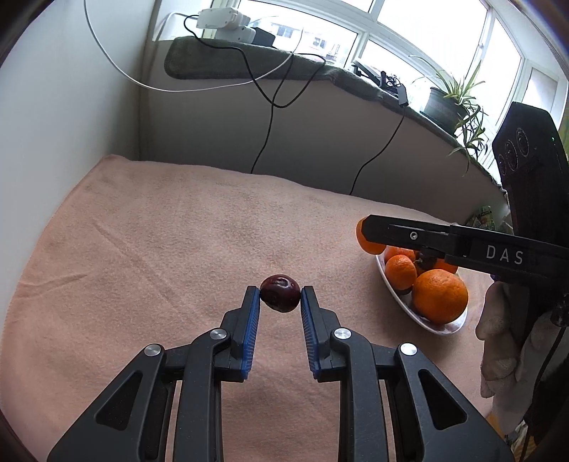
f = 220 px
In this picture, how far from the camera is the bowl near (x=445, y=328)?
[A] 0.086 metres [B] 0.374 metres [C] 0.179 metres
C
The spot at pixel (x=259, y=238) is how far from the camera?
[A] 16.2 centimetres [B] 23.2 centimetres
B
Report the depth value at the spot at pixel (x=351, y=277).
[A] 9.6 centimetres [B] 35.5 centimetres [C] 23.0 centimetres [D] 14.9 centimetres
C
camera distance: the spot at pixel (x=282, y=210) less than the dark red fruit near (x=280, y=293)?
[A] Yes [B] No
B
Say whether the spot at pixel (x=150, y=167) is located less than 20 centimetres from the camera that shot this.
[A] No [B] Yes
A
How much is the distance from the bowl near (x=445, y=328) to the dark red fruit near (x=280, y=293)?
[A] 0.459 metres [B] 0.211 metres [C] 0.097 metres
B
